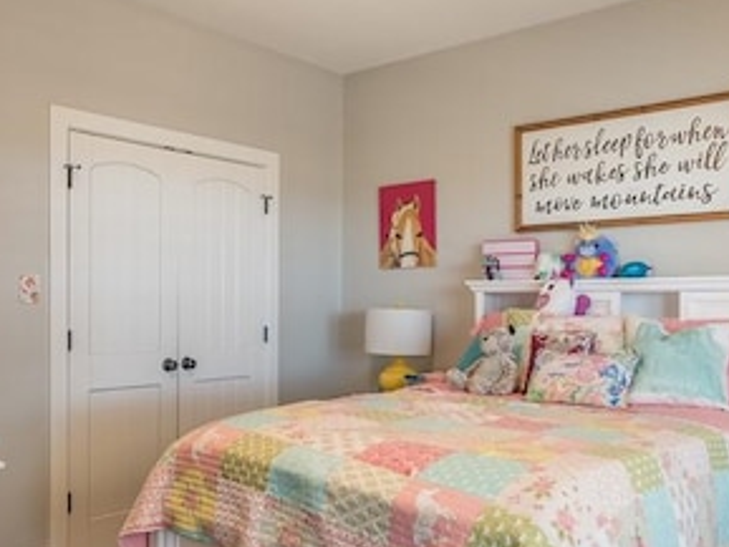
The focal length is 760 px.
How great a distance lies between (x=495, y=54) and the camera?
4.19 meters

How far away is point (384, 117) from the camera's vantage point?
467 cm

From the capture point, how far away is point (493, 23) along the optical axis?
4005 millimetres

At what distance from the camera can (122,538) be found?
2342mm

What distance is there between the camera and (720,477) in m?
2.31

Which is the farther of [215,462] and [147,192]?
[147,192]

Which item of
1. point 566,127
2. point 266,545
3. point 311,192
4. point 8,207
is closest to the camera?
point 266,545

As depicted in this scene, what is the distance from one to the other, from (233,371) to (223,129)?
131cm

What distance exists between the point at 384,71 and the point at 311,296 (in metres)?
1.44

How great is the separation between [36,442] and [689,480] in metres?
2.61

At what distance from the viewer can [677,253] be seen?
3535 mm

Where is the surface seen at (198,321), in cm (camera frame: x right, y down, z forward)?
(-87, 26, 395)

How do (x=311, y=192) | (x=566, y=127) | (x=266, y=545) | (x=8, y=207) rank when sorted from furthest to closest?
(x=311, y=192) > (x=566, y=127) > (x=8, y=207) > (x=266, y=545)

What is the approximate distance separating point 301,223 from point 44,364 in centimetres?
178

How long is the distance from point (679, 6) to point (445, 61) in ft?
4.27

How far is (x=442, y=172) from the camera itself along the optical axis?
4392mm

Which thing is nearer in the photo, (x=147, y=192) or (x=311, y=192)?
(x=147, y=192)

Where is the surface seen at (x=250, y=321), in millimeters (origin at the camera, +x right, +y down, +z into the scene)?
(-637, 275, 4221)

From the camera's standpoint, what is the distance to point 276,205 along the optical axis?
4.39 m

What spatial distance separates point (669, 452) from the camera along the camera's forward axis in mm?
2095

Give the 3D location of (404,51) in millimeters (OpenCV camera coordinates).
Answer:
(231, -1275, 4448)

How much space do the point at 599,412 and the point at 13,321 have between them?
2400mm

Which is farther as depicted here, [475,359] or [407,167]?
[407,167]
